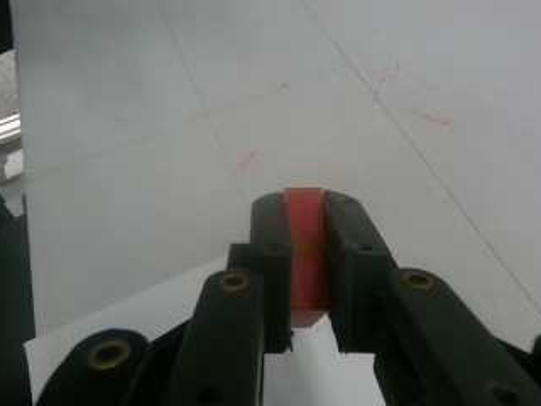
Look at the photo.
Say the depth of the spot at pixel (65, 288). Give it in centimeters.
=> 16.7 cm
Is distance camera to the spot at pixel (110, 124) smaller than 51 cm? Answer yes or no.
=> Yes
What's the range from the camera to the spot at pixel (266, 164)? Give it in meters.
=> 0.191 m
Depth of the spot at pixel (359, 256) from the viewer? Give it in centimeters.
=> 7.6 cm
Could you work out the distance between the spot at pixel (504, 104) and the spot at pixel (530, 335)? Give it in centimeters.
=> 12.2 cm
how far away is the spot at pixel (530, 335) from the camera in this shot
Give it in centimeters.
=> 14.2 cm
